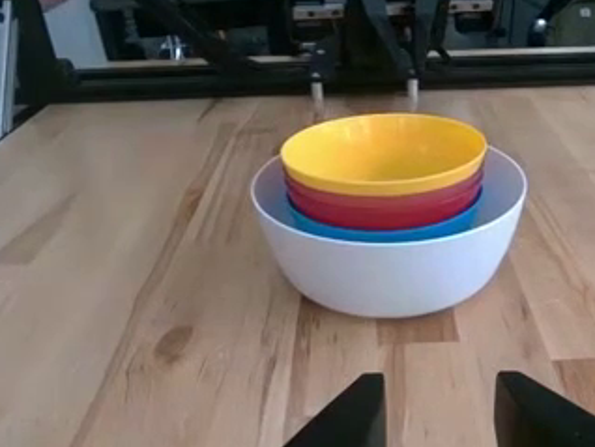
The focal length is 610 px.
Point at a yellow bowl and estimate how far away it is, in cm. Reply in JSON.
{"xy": [369, 156], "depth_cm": 39.7}
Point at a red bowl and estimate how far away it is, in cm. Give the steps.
Position in the image: (382, 214)
Edge pixels: (297, 207), (474, 200)
Size in the image = √((474 - 297)² + (207 - 200)²) = 177 px
Actual size ≈ 9.7 cm
Distance = focal length × actual size / size in the image = 610 × 9.7 / 177 = 33.4 cm
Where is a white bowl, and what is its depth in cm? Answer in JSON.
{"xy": [369, 279], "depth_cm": 31.0}
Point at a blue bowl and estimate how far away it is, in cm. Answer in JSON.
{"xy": [457, 225], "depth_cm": 33.0}
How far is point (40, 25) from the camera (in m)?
0.641
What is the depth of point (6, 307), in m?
0.360
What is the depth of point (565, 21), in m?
3.350
